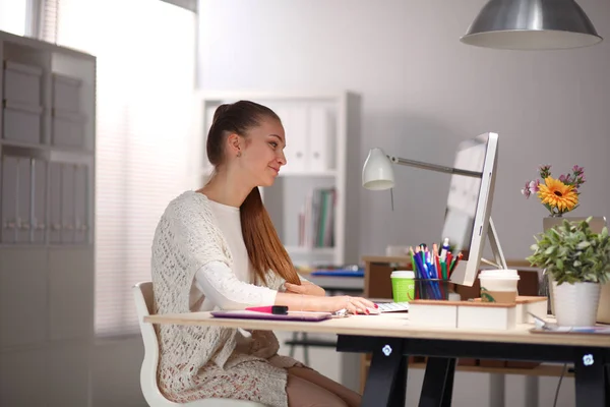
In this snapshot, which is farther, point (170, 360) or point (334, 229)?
point (334, 229)

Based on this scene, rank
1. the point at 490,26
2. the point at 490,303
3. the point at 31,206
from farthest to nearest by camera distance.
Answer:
the point at 31,206 → the point at 490,26 → the point at 490,303

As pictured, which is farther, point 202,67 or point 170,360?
point 202,67

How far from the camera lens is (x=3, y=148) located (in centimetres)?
365

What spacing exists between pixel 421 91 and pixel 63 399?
2.72m

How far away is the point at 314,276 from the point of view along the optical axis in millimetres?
4820

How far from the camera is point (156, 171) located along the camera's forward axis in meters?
5.01

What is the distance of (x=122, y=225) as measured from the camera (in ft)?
15.1

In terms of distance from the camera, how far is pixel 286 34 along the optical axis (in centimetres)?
568

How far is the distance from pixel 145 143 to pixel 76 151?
0.87 metres

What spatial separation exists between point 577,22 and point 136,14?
246 cm

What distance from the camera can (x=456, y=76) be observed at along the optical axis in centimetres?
538

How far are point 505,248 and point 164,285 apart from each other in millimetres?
3316

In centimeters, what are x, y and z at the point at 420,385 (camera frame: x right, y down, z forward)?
(54, 84, 430)

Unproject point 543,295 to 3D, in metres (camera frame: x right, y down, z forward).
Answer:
(0.69, 0.27, 2.67)

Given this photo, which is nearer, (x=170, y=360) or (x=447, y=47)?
(x=170, y=360)

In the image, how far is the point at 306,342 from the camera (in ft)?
17.1

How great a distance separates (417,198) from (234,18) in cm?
162

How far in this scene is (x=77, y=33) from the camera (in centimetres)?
415

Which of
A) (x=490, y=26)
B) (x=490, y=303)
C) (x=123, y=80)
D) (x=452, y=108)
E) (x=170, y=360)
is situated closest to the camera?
(x=490, y=303)

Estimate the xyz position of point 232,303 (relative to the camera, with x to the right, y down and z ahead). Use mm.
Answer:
(-168, 232, 2139)

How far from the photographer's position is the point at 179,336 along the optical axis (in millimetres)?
2256

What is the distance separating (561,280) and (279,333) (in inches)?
138
